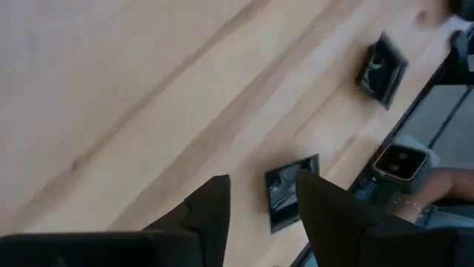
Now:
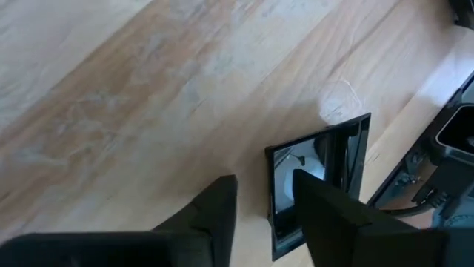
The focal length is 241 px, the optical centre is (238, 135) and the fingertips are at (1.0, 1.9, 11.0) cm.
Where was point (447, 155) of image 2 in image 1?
[381, 177]
